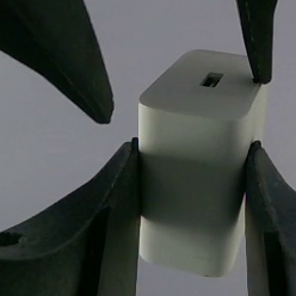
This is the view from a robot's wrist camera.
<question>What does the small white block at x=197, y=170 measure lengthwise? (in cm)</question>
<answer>7.2 centimeters.</answer>
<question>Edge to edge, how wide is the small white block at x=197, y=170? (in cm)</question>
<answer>3.0 centimeters.</answer>
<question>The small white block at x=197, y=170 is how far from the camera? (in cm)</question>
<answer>13.1 centimeters.</answer>
